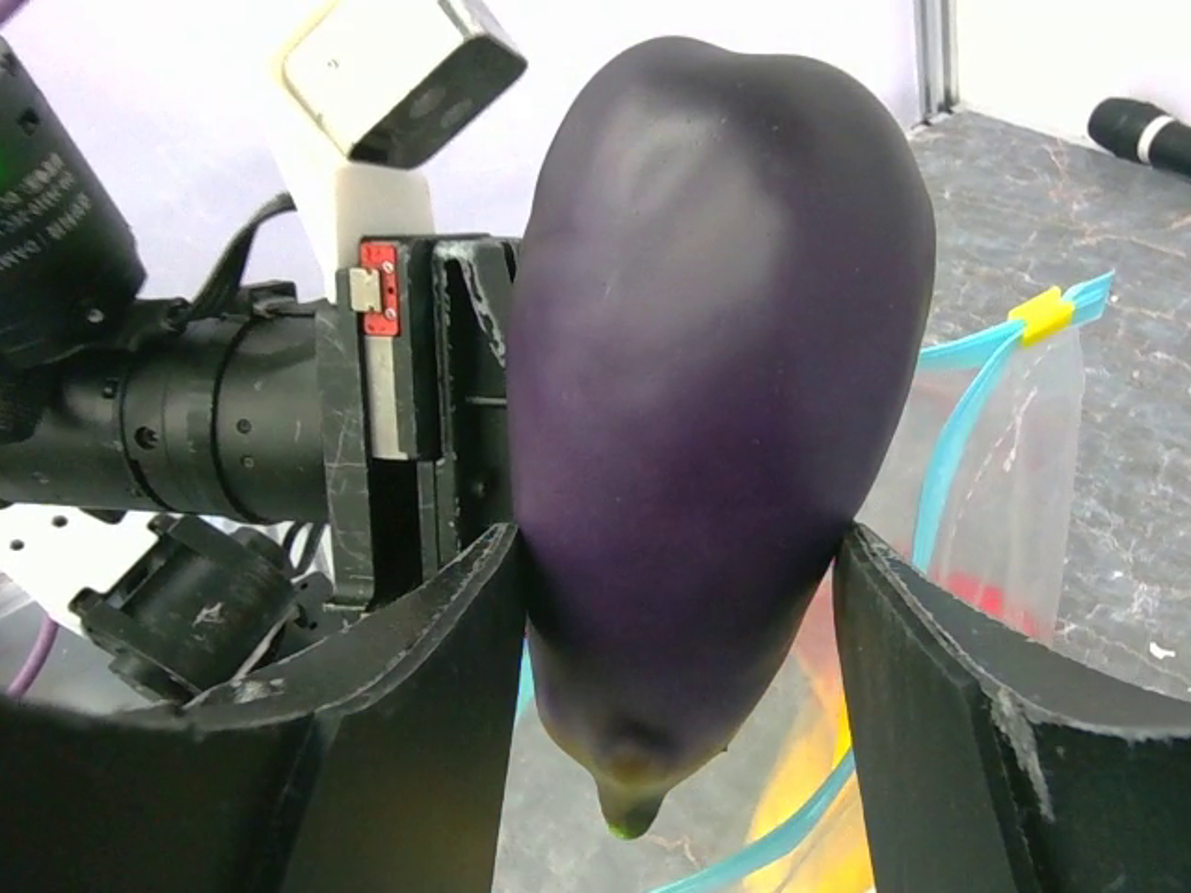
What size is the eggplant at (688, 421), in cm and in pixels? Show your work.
True size ≈ 13.0 cm
Edges: (597, 788), (780, 57)
Apparent size = √((780 − 597)² + (788 − 57)²) = 754 px
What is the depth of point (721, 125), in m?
0.109
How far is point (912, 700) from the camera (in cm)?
9.3
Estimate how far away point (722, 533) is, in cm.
12.3
